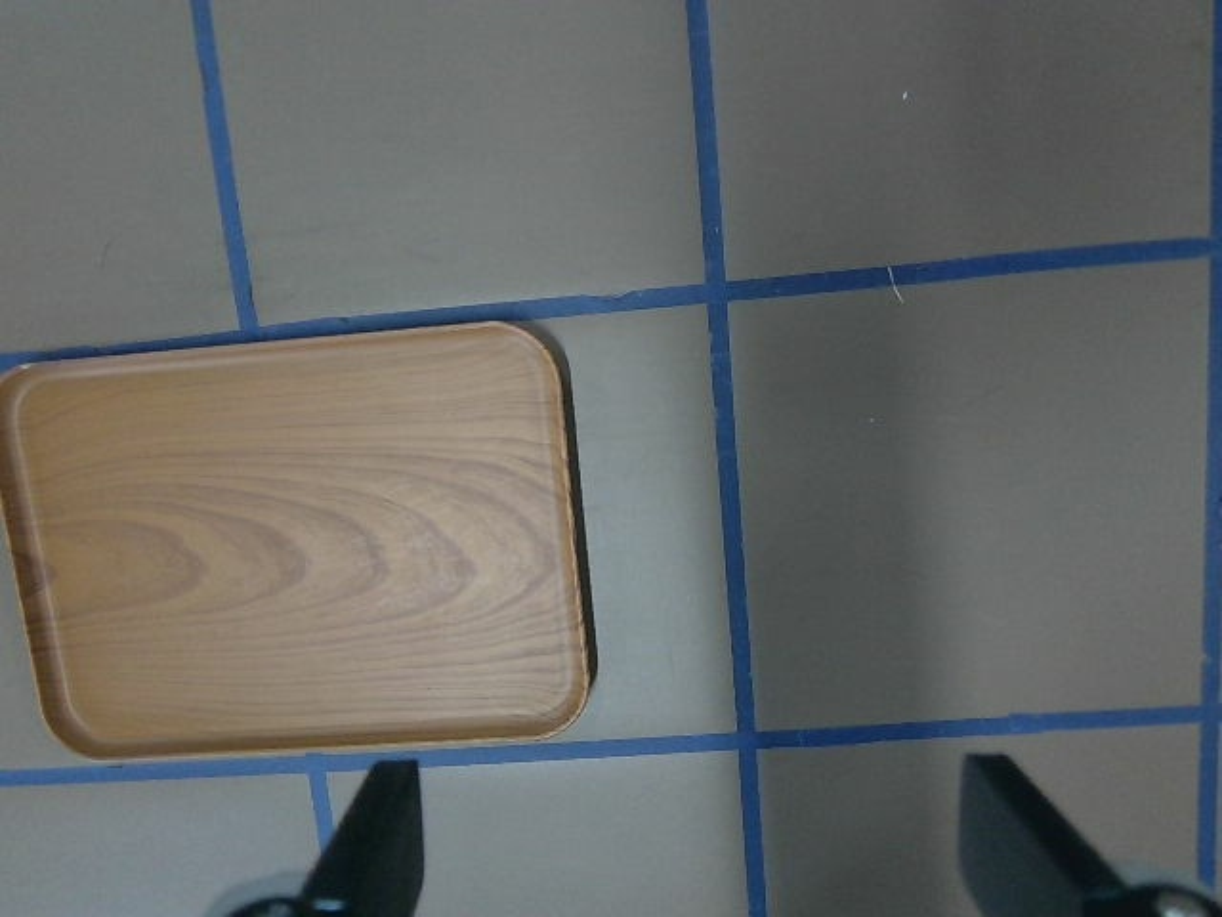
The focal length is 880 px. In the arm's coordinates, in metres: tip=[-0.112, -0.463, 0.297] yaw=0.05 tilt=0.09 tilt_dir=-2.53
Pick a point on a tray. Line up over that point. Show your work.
Tray: pixel (287, 543)
Spot straight below the gripper: (683, 482)
Gap right in the image ≈ -0.215 m
Gap up in the image ≈ -0.033 m
Image right, in the arm's axes = (cos(yaw), sin(yaw)) = (cos(0.05), sin(0.05)) = (0.999, 0.050)
Image up, in the arm's axes = (-sin(yaw), cos(yaw)) = (-0.050, 0.999)
Move = gap right * image right + gap up * image up = -0.215 * (0.999, 0.050) + (-0.033) * (-0.050, 0.999) = (-0.213, -0.044) m
Target = tip + move = (-0.112, -0.463) + (-0.213, -0.044) = (-0.325, -0.507) m
Length of the move = sqrt((-0.213)^2 + (-0.044)^2) = 0.217 m
Already lined up (within 0.02 m)? 0.217 >= 0.02, so no
